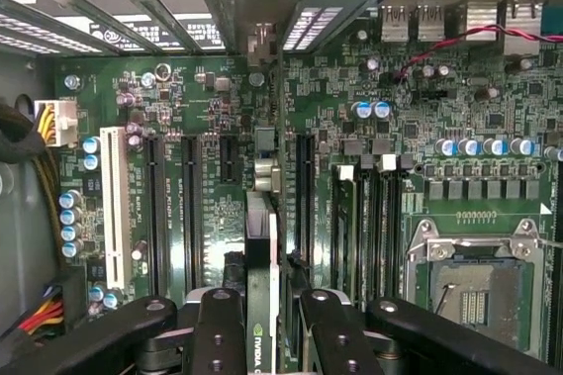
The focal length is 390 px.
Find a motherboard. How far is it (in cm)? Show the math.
Position in the image: (415, 192)
Edges: (62, 177), (555, 202)
Size in the image = sqrt((555 - 62)**2 + (202 - 177)**2) = 494 px
Actual size ~ 27.2 cm
Depth = focal length * actual size / size in the image = 390 * 27.2 / 494 = 21.5 cm
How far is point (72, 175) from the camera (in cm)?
21.5
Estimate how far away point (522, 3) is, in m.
0.174
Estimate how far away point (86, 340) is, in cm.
8.3
